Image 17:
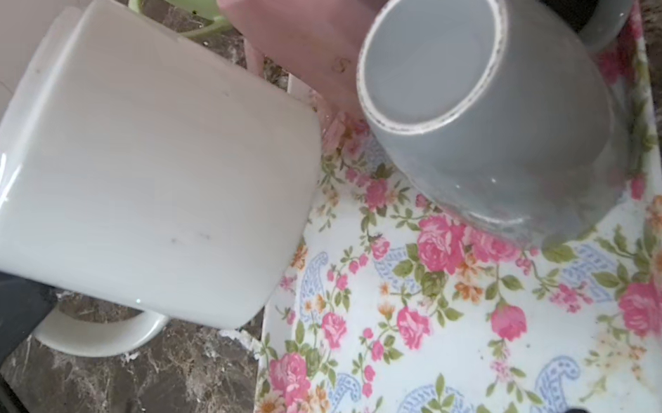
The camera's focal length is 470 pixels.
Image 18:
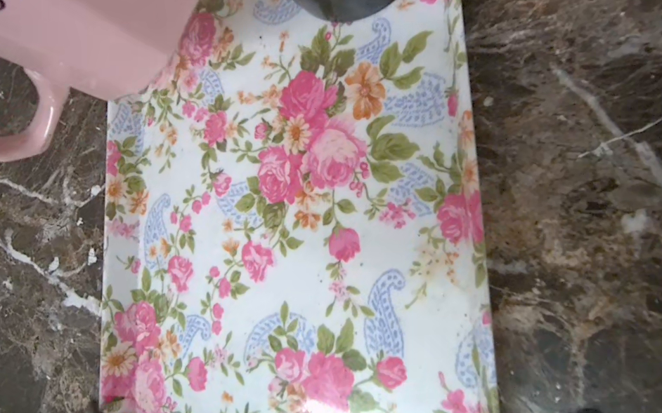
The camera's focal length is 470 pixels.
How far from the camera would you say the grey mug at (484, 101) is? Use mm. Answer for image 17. approximately 125 millimetres
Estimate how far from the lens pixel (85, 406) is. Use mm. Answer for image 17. approximately 459 millimetres
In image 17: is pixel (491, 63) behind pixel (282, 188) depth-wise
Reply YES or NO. NO
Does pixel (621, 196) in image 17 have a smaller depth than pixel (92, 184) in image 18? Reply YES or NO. YES
